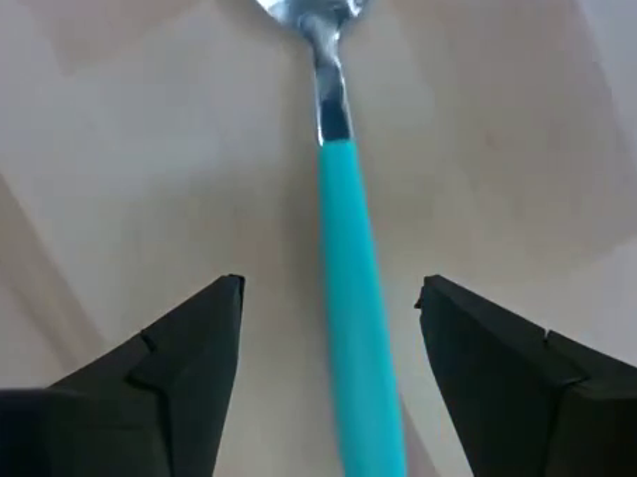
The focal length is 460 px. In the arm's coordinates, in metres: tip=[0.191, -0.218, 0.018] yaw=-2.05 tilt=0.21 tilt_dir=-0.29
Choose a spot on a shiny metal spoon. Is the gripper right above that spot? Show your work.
Shiny metal spoon: pixel (314, 0)
Spot straight below the gripper: (337, 273)
Gap right in the picture ≈ -0.007 m
Gap up in the picture ≈ 0.075 m
Picture right, in the arm's axes = (cos(yaw), sin(yaw)) = (cos(-2.05), sin(-2.05)) = (-0.461, -0.887)
Picture up, in the arm's axes = (-sin(yaw), cos(yaw)) = (0.887, -0.461)
Move = gap right · picture right + gap up · picture up = -0.007 · (-0.461, -0.887) + 0.075 · (0.887, -0.461) = (0.070, -0.028) m
Target = tip + move = (0.191, -0.218) + (0.070, -0.028) = (0.261, -0.246) m
Distance to move = √(0.070² + (-0.028)²) = 0.075 m
Lined up (within 0.02 m)? 0.075 ≥ 0.02, so no
